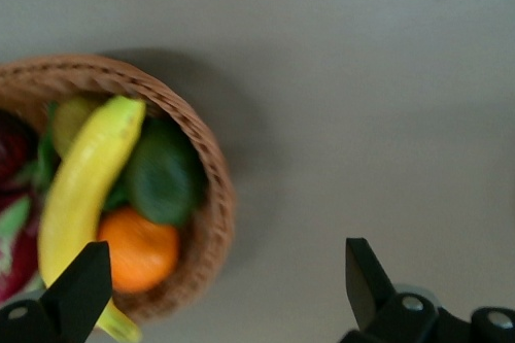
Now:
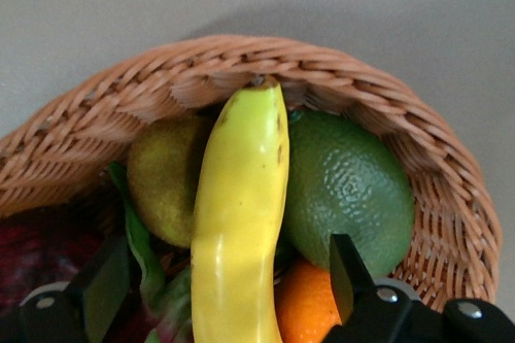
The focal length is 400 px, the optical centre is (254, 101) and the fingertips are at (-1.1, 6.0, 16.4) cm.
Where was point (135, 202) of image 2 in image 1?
[52, 129]
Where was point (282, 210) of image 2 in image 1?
[120, 166]
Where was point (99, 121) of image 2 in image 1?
[51, 78]
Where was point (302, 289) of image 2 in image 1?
[121, 217]
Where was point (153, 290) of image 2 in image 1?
[42, 182]
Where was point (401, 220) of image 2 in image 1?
[183, 200]
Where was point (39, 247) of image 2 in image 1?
out of view
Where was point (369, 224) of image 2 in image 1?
[163, 194]
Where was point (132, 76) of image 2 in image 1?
[74, 64]
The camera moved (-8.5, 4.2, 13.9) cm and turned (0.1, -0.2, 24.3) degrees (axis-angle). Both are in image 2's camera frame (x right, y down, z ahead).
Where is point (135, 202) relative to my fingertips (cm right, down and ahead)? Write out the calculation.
Same point in image 1: (52, 129)
Lens distortion: small
With the camera's turn undone = (52, 129) rotated by (-0.1, 0.2, -24.3) degrees = (83, 210)
Parallax in x = 83 − 135 = -52 px
Pixels from centre = 83 − 254 = -171 px
Depth = (focal length × move right − pixels from centre × move ahead) / parallax = (400 × (-8.5) − (-171) × 13.9) / (-52) = (-3400 − (-2376.9)) / (-52) = -1023.1 / (-52) = 19.7 cm
Right of the camera = (x − centre x) × depth / focal length = (135 − 254) × 19.7 / 400 = -5.9 cm
Down from the camera = (y − centre y) × depth / focal length = (202 − 101) × 19.7 / 400 = 5.0 cm
Offset = (right, down, depth) − fingertips = (-5.9, 5.0, 19.7) − (-1.1, 6.0, 16.4) = (-4.8, -1.0, 3.3) cm
Would the fingertips close on that exact spot? no
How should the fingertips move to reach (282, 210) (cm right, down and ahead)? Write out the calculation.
Same point in image 1: (120, 166)
Lens distortion: small
With the camera's turn undone = (120, 166) rotated by (-0.1, 0.2, -24.3) degrees = (160, 216)
Parallax in x = 160 − 282 = -122 px
Pixels from centre = 160 − 254 = -94 px
Depth = (focal length × move right − pixels from centre × move ahead) / parallax = (400 × (-8.5) − (-94) × 13.9) / (-122) = (-3400 − (-1306.6)) / (-122) = -2093.4 / (-122) = 17.2 cm
Right of the camera = (x − centre x) × depth / focal length = (282 − 254) × 17.2 / 400 = 1.2 cm
Down from the camera = (y − centre y) × depth / focal length = (210 − 101) × 17.2 / 400 = 4.7 cm
Offset = (right, down, depth) − fingertips = (1.2, 4.7, 17.2) − (-1.1, 6.0, 16.4) = (2.3, -1.3, 0.8) cm
Would the fingertips close on that exact spot? maybe
